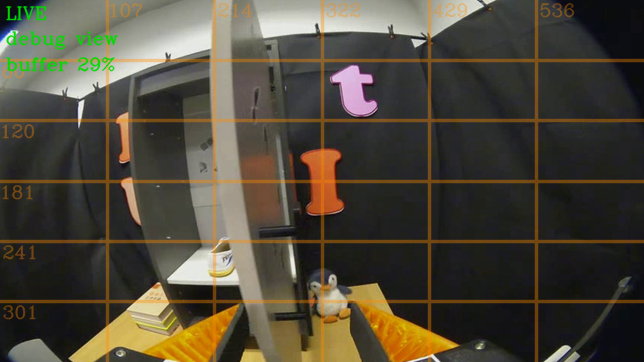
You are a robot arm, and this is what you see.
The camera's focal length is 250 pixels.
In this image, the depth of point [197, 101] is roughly 0.73 m.
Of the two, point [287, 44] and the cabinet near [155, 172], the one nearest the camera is the cabinet near [155, 172].
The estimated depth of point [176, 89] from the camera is 0.56 m.
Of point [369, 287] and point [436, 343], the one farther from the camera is point [369, 287].
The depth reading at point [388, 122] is 0.96 m.
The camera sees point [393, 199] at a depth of 0.98 m.
